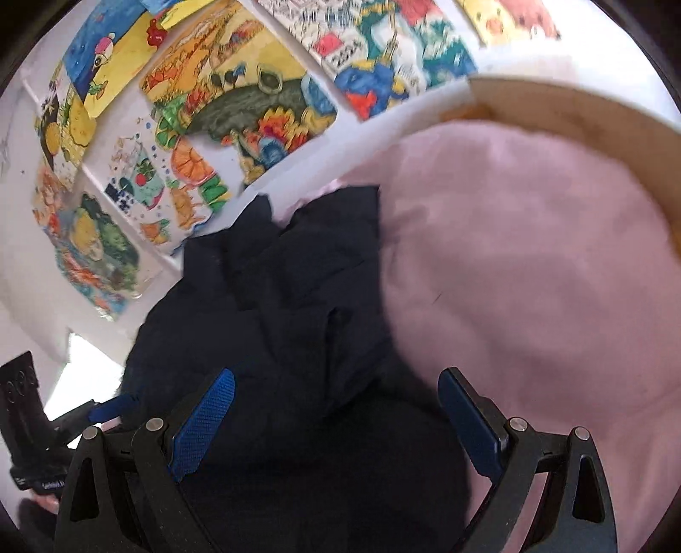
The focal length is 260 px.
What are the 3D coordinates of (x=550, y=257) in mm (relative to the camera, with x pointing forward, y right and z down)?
(108, 118, -21)

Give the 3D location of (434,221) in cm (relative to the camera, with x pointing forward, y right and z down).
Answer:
(18.6, 7.5, -5.7)

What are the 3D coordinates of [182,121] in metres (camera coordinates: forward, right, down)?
(0.342, -0.289, -0.325)

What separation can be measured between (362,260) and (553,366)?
6.41 inches

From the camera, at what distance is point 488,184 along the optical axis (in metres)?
0.154

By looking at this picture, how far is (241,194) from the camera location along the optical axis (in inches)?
18.20

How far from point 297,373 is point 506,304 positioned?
16.0cm

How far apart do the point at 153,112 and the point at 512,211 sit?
0.587 m

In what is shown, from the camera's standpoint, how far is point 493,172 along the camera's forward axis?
15.4 cm

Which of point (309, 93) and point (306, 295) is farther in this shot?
point (309, 93)

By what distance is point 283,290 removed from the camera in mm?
242

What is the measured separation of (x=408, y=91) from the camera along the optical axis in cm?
33.1

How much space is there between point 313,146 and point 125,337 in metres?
1.014

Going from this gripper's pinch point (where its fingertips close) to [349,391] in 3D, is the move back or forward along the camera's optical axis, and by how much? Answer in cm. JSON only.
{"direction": "forward", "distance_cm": 4.2}

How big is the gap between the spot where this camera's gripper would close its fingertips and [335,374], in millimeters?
59

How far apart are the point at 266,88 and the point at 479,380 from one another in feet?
1.601

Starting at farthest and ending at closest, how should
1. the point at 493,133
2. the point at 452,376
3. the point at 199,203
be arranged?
1. the point at 199,203
2. the point at 493,133
3. the point at 452,376

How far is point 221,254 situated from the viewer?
40.3cm

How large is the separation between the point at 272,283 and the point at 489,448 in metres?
0.233

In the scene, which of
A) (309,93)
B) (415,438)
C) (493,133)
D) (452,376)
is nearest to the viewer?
(452,376)

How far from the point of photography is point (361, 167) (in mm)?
338

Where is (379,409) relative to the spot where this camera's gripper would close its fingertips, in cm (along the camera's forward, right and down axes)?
(2.2, 2.5, 3.5)

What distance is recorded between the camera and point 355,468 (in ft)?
0.442

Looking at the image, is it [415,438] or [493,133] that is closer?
[415,438]

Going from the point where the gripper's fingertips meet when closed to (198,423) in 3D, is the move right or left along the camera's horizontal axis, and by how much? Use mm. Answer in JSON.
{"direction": "left", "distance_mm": 51}

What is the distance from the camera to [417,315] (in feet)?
0.586

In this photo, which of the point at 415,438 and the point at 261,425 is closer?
the point at 415,438
